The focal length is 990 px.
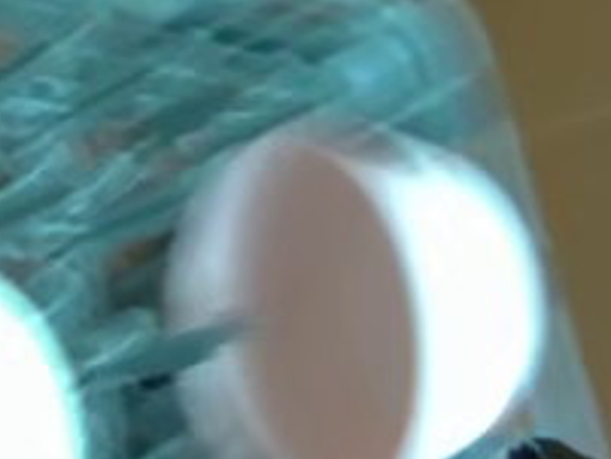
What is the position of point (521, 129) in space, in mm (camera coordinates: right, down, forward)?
(138, -68, 696)

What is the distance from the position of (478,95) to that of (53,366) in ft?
1.059

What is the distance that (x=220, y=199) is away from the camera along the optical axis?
0.298 meters

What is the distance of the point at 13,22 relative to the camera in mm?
373

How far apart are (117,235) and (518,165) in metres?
0.215

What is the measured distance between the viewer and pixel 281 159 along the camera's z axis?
0.288 meters

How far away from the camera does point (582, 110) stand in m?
0.673

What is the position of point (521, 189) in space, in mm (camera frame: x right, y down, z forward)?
(101, -21, 514)

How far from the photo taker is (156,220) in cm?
41.9

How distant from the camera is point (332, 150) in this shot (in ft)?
0.926

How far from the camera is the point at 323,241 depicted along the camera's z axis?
0.280 meters

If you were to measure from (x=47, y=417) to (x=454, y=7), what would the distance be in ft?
1.122

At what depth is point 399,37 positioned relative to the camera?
52.5cm

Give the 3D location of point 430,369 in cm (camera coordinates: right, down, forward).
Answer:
(2.9, 3.4, 26.2)

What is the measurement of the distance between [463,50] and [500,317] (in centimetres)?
27.5

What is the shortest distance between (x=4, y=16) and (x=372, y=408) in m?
0.211

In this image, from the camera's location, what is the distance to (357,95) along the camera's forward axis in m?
0.524

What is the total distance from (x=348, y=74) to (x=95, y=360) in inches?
8.52

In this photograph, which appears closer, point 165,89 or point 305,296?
point 305,296
